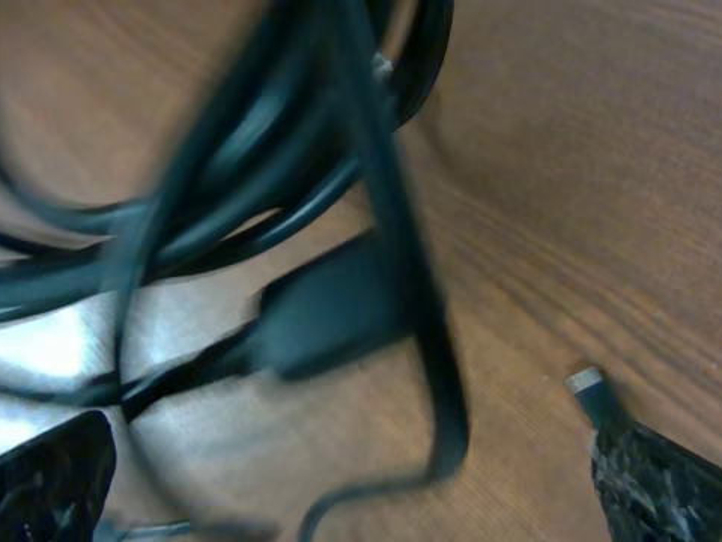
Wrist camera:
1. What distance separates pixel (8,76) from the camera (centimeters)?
44.0 centimeters
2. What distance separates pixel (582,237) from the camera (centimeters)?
23.1 centimeters
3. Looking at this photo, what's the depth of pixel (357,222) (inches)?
10.7 inches
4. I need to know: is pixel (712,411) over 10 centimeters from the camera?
Yes
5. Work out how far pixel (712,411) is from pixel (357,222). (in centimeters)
18.2 centimeters
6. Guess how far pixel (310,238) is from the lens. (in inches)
10.9 inches
